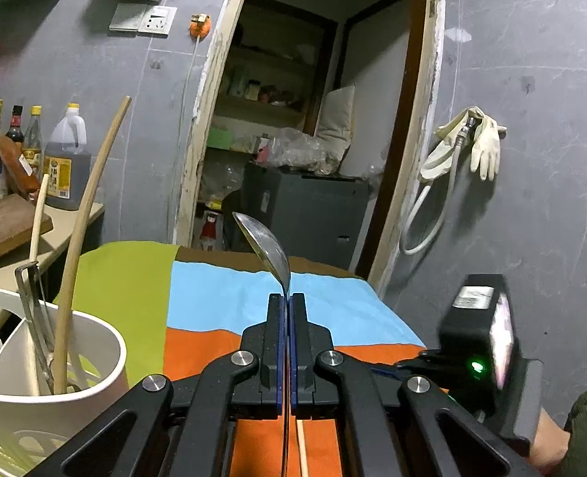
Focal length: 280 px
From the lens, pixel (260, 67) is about 1770mm away.
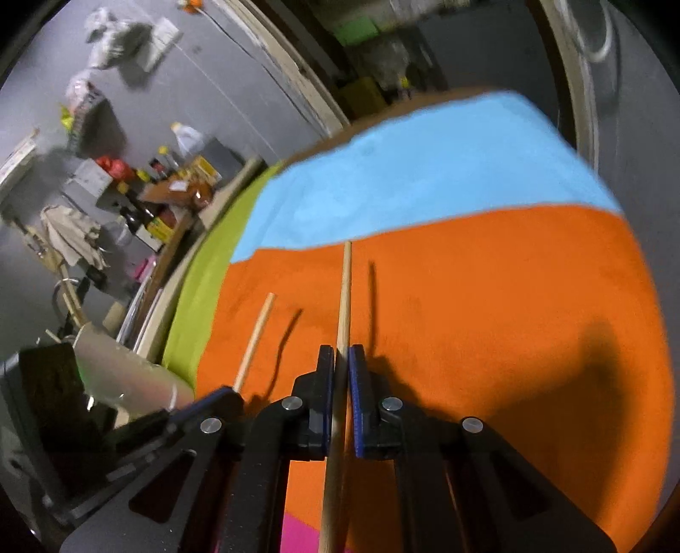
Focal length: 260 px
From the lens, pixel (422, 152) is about 203mm away.
